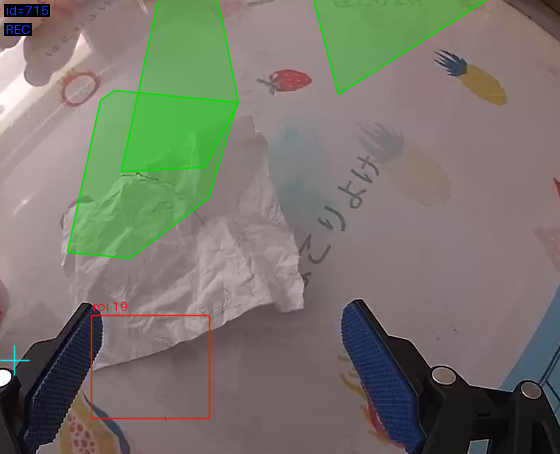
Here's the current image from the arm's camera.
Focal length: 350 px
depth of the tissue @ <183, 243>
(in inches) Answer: That's 6.7 in.
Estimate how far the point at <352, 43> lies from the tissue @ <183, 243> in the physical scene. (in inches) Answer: Roughly 7.3 in.
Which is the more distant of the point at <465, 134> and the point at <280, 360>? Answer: The point at <465, 134>, I'd say.
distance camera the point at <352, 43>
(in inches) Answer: 8.9 in or so.
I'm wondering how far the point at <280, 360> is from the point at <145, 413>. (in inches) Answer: About 2.8 in, straight-line.
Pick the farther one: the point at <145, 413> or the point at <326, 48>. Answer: The point at <326, 48> is more distant.
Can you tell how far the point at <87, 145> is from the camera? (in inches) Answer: About 7.9 in.
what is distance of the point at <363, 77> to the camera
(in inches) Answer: Its depth is about 8.4 in.
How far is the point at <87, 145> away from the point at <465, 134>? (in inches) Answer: Approximately 9.8 in.
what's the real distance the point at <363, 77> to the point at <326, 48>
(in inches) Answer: 1.5 in
